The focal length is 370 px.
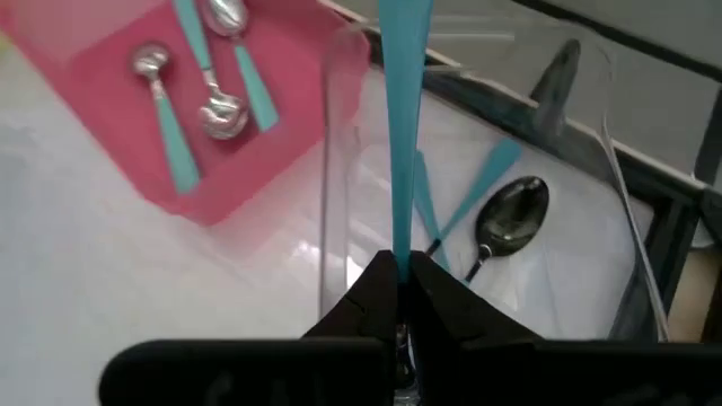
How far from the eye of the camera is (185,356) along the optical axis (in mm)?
33

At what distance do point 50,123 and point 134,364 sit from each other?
1.329ft

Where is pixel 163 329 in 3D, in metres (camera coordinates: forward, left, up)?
(0.258, 0.145, -0.089)

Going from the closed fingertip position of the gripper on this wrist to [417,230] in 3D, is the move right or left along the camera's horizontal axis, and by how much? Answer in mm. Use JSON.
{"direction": "right", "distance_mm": 31}

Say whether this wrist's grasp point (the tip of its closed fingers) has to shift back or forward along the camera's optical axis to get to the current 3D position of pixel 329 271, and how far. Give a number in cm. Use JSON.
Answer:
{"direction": "forward", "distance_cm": 16.9}

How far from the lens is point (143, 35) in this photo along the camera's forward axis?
0.368m

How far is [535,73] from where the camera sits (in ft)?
1.172

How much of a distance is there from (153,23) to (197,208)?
0.794ft

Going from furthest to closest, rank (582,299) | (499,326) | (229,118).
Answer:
(229,118)
(582,299)
(499,326)

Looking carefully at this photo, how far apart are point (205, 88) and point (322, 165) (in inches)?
5.44

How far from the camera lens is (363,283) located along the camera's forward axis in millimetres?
81

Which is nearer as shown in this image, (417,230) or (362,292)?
(362,292)

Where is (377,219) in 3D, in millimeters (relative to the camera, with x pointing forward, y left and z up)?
(295, -10, -11)

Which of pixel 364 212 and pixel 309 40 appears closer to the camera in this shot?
pixel 364 212

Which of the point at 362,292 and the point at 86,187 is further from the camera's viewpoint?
the point at 86,187

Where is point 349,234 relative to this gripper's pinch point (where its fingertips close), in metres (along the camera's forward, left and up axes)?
(0.180, 0.023, -0.004)

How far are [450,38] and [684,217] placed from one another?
0.862 ft

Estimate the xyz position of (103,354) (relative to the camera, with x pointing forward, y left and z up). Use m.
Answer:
(0.250, 0.183, -0.104)

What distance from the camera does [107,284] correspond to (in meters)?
0.269

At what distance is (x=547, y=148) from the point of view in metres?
0.318

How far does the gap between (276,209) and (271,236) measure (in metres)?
0.023

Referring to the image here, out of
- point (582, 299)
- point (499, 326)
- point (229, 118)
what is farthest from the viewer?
point (229, 118)

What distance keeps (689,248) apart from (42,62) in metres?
0.532

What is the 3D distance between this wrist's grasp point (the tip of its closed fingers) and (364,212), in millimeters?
188

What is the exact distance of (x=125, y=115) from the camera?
1.073 feet

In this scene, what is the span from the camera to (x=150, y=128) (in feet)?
1.055

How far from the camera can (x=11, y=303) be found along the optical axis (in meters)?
0.262
